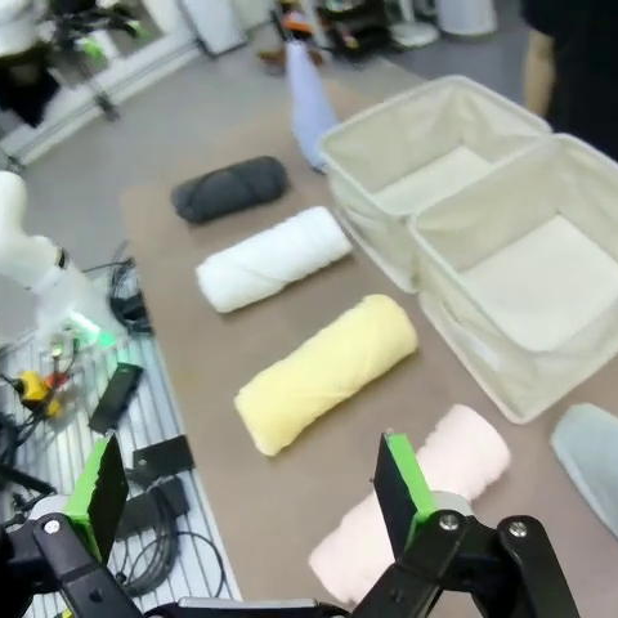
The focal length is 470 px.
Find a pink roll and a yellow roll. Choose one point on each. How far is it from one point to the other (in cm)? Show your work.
Pink roll: at (464, 456), depth ≈ 38.5 cm
Yellow roll: at (372, 335), depth ≈ 50.1 cm
Difference across the image ≈ 12.4 cm
Depth difference = 50.1 - 38.5 = 11.6 cm
Total distance = √(difference across the image² + depth difference²) = √(12.4² + 11.6²) = 17.0 cm
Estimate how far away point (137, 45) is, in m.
3.59
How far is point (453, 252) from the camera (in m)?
0.54
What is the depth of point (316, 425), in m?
0.54
